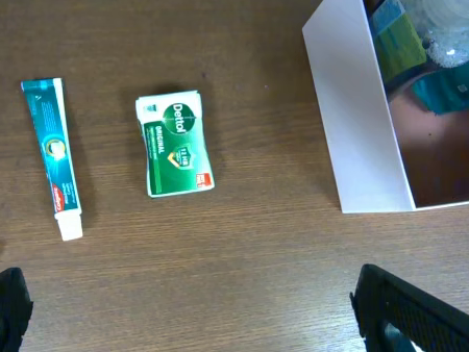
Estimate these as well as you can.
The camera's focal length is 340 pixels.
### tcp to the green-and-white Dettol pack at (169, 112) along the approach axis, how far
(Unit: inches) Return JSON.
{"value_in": 8.1}

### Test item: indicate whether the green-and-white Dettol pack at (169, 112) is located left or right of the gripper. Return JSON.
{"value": "left"}

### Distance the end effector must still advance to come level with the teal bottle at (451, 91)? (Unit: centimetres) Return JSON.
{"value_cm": 22.9}

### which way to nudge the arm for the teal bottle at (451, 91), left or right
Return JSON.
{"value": "right"}

